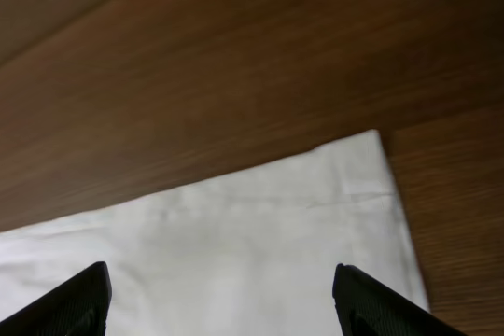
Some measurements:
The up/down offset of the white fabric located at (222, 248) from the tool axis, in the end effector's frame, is 0.065 m down.
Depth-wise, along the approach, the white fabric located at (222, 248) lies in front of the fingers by 0.092 m.
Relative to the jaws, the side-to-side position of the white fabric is 0.005 m to the left.
